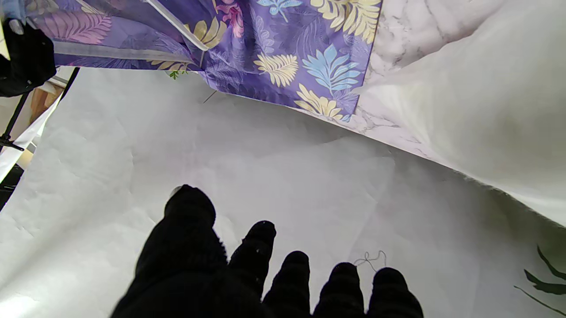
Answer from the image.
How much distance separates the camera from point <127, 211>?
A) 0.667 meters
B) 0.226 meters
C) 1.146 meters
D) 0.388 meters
A)

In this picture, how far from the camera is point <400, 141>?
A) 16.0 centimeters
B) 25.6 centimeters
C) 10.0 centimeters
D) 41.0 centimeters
D)

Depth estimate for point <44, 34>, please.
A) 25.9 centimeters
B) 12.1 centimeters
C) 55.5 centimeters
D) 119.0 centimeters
A)

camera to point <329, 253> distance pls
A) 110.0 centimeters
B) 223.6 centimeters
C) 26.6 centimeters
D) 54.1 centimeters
D)

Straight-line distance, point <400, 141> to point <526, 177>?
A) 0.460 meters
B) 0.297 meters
B)

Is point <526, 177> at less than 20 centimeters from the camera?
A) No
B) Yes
B)

